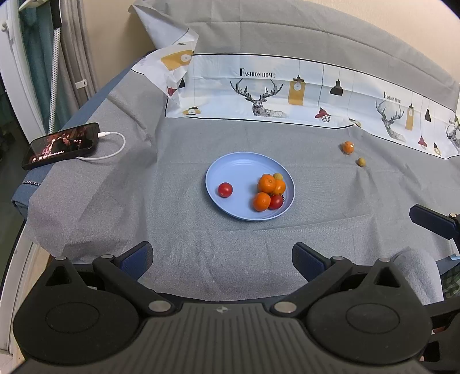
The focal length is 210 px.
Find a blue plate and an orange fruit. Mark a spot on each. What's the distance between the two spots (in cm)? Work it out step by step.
Blue plate: at (241, 169), depth ~ 49.5 cm
Orange fruit: at (261, 203), depth ~ 41.1 cm
Gap across the image ~ 8.0 cm
Depth gap = 49.5 - 41.1 = 8.4 cm
Distance = sqrt(gap across the image**2 + depth gap**2) = sqrt(8.0**2 + 8.4**2) = 11.6 cm
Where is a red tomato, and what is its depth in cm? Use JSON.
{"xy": [226, 188], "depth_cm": 43.3}
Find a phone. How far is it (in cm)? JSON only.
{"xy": [69, 143], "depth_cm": 28.4}
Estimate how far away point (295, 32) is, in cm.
55.2
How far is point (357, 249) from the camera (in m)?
0.37
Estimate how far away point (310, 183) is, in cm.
48.9
